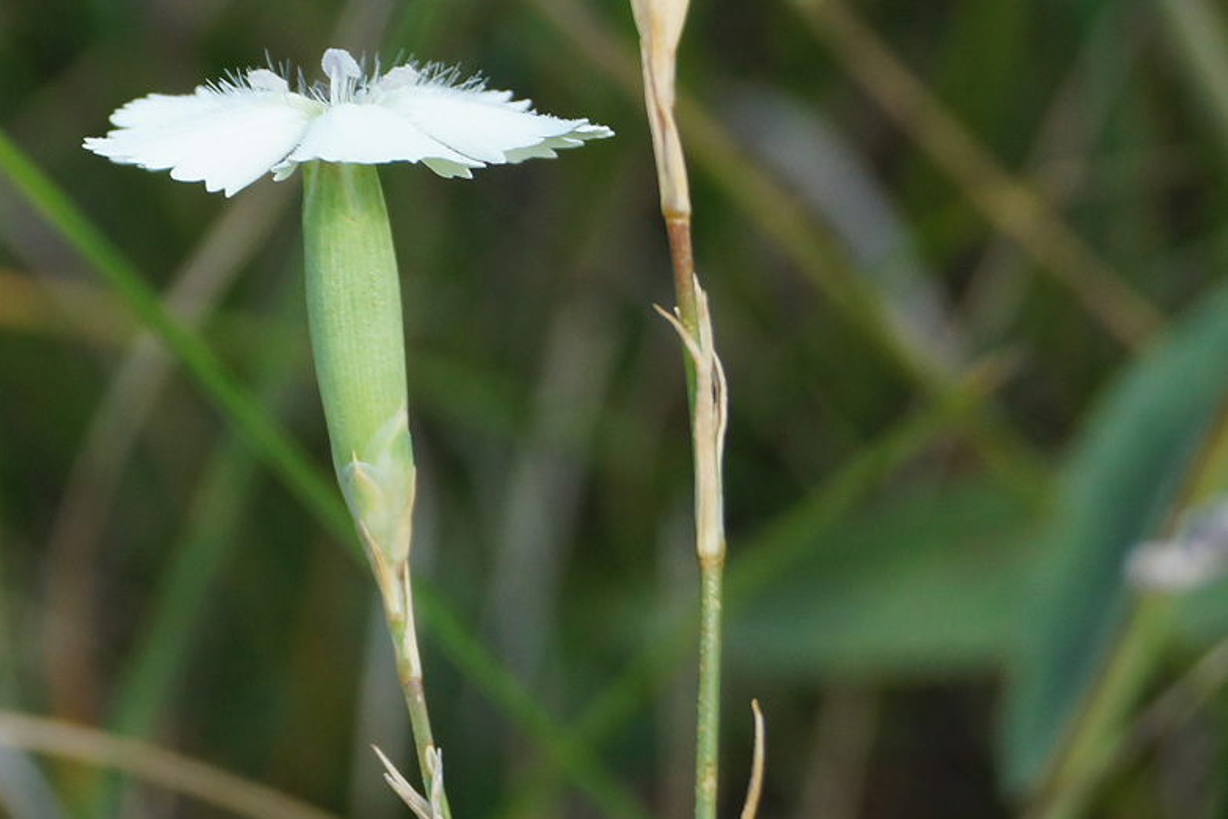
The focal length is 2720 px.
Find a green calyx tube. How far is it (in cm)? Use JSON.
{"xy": [361, 363], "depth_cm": 14.1}
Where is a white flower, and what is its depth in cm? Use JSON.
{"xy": [333, 126], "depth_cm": 13.8}
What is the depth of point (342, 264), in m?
0.140
